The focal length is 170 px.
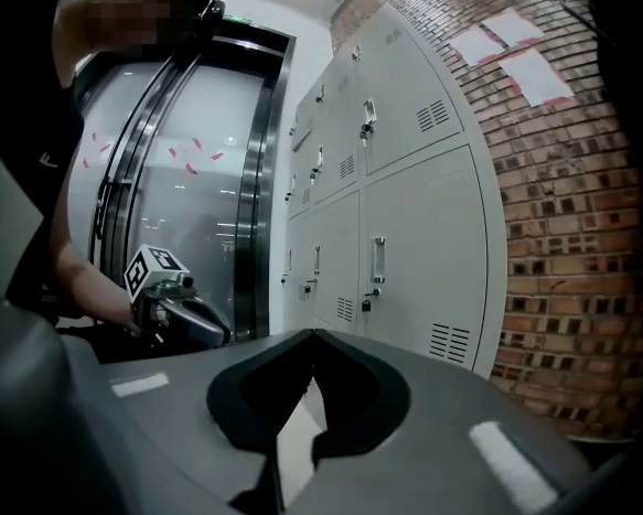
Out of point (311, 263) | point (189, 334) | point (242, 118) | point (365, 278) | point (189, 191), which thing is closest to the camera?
point (189, 334)

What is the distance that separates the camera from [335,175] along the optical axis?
0.555m

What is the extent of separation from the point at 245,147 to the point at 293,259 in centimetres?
96.1

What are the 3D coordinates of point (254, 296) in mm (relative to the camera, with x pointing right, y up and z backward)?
(-383, -222, -899)

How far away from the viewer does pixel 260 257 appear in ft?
2.930

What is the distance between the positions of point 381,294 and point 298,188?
71.6 centimetres

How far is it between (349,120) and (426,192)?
430 mm

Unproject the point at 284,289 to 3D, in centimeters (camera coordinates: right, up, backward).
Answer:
(-21.7, -18.7, -94.4)

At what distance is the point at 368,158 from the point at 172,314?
0.543 metres

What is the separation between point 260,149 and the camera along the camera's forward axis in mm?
1061

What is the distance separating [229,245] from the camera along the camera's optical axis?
991 mm

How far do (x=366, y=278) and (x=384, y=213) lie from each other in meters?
0.167

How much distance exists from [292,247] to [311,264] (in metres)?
0.232

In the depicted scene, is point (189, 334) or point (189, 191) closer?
point (189, 334)

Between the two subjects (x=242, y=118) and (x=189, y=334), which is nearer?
(x=189, y=334)

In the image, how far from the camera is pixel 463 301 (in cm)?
22.1

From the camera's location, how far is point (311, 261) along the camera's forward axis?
26.68 inches

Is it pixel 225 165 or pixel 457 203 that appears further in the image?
pixel 225 165

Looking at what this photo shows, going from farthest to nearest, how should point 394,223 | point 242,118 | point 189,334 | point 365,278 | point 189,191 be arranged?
point 242,118, point 189,191, point 365,278, point 394,223, point 189,334

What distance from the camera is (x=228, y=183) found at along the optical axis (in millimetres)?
995

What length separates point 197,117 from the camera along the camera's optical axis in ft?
2.836

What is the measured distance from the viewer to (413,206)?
1.014 ft

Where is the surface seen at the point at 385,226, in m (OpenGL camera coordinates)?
(0.149, 0.072, -0.371)
